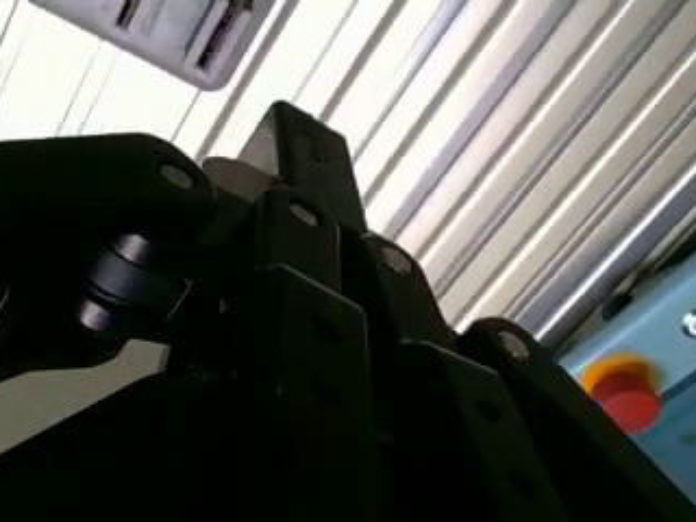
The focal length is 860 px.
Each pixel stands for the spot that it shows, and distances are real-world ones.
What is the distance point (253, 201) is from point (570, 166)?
0.306 meters

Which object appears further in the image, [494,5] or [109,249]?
[494,5]

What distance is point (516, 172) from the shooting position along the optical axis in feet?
1.331

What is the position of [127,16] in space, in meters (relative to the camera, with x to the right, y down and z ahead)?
(-0.085, -0.095, 0.320)

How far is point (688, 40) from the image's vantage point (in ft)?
1.230

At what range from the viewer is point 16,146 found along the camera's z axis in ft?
0.325

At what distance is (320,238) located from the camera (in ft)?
0.382

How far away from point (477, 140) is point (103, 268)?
0.308m

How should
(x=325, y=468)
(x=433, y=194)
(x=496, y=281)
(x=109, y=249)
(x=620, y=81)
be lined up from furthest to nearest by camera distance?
(x=496, y=281), (x=433, y=194), (x=620, y=81), (x=109, y=249), (x=325, y=468)

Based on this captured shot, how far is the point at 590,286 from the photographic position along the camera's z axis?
1.460ft

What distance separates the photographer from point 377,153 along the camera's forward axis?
39.6cm

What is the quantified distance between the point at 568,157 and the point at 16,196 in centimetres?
34.2

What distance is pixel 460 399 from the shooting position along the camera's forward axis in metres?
0.094

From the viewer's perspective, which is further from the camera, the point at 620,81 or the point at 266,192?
the point at 620,81

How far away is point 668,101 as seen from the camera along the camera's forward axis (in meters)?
0.390

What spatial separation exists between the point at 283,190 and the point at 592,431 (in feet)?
0.166

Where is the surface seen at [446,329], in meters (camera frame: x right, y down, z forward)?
(0.013, 0.009, 0.118)

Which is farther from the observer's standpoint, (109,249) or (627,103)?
(627,103)

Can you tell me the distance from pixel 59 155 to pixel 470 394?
56 millimetres

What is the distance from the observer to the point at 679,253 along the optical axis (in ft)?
1.432

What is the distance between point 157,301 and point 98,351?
0.037 ft

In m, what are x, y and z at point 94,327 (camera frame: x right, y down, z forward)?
(-0.033, 0.009, 0.109)

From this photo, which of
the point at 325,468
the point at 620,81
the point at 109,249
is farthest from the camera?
the point at 620,81
